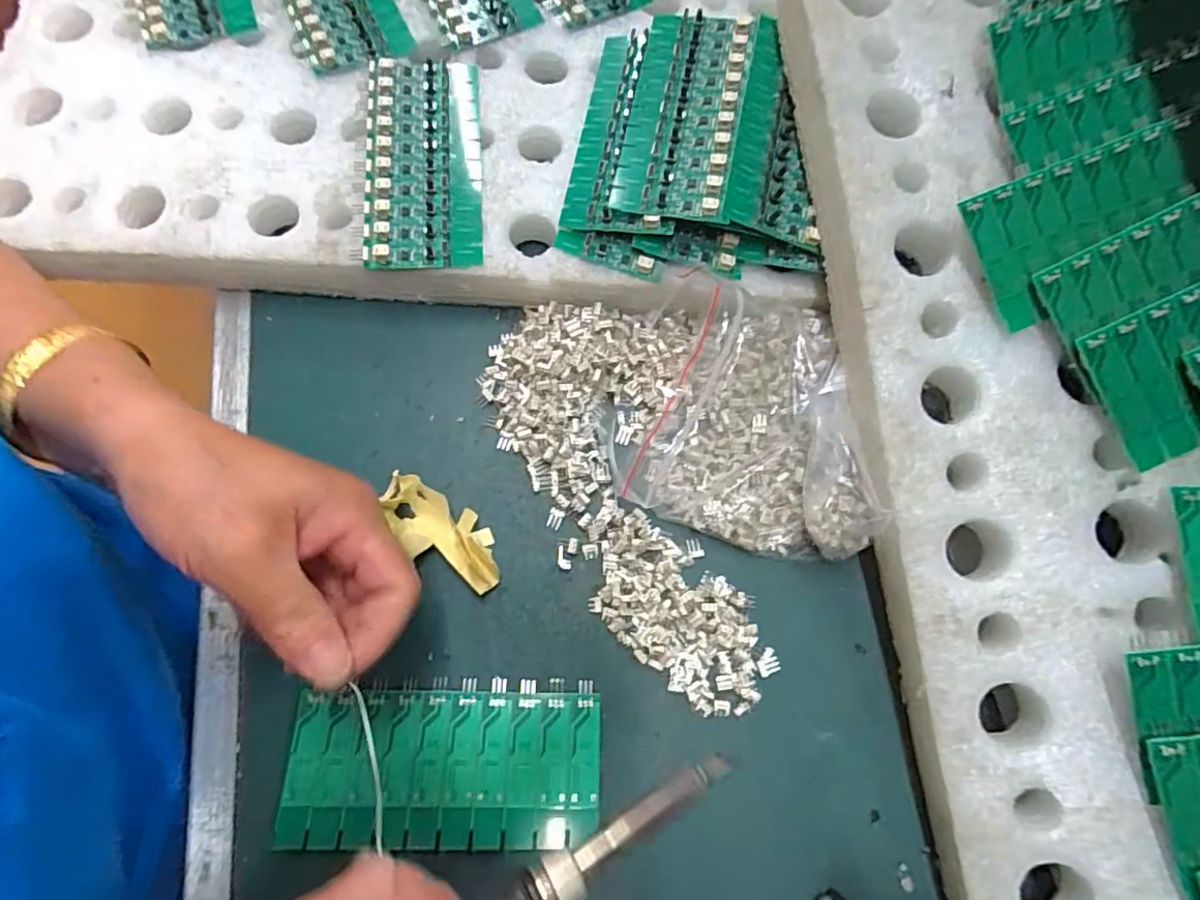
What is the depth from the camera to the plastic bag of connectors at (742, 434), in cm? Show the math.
Edges: (738, 285), (738, 547)
True span across the view ≈ 13.7 cm
Span in pixels = 547 - 285 = 262 px
Focal length ≈ 600 px
Depth = focal length * true span / span in pixels = 600 * 13.7 / 262 = 31.4 cm
